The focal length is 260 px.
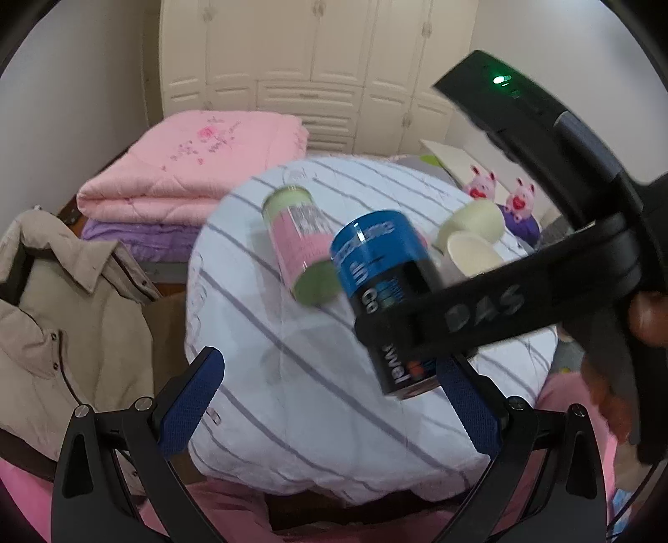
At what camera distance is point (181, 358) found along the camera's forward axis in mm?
466

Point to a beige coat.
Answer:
(63, 309)

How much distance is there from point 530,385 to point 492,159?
1666 mm

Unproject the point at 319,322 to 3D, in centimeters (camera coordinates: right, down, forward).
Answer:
(-0.9, 4.5, 24.5)

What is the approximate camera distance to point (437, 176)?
3.815 ft

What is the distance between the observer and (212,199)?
76.6 cm

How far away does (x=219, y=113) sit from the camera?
117.2cm

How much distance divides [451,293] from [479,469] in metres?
0.246

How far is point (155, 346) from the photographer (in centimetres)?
47.1

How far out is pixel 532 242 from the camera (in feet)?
2.488

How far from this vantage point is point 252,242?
1.013ft

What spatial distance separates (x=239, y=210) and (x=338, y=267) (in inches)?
9.64

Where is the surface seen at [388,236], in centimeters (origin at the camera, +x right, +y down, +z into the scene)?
(3.6, -2.3, 15.1)

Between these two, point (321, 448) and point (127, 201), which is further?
point (127, 201)

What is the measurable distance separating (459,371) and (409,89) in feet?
7.020

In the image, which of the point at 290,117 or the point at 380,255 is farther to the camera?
the point at 290,117

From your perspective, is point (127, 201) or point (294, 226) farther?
point (127, 201)

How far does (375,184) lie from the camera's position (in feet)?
1.468
